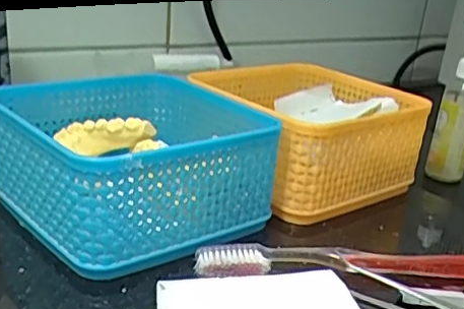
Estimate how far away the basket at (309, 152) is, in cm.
43.0
